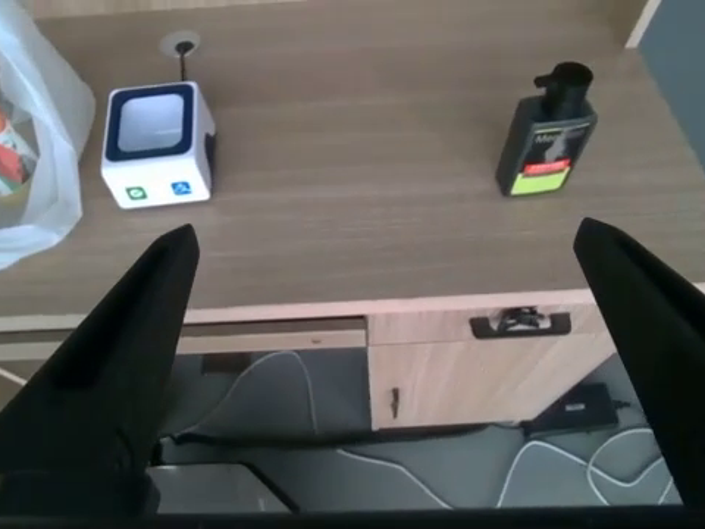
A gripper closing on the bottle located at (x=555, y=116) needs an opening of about 68 millimeters.
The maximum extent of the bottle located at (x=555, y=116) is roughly 130 millimeters.
